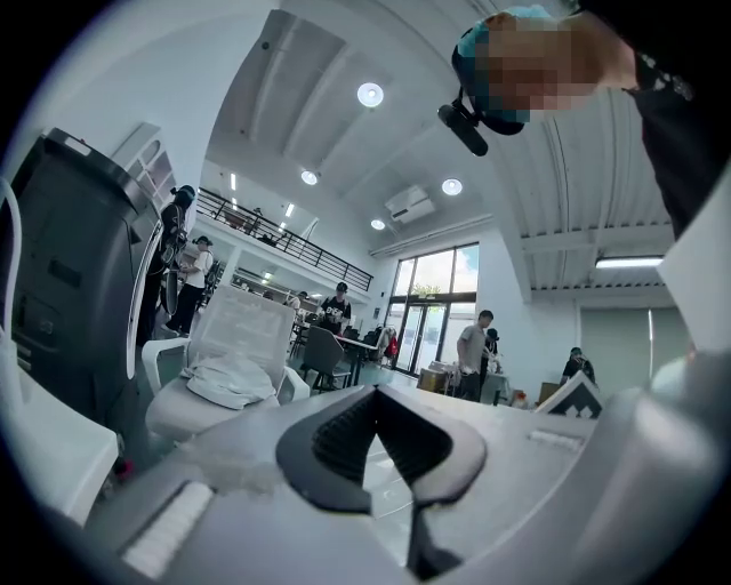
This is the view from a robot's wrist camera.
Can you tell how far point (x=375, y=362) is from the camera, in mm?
Close to 5112 mm.
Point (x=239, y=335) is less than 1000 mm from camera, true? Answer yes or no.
Yes
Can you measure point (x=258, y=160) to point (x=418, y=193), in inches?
approx 192.6 in
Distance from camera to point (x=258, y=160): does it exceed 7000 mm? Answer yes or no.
No
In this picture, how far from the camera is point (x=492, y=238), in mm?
The depth is 3862 mm.
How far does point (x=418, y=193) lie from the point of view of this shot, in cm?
It's about 416.3 cm away.
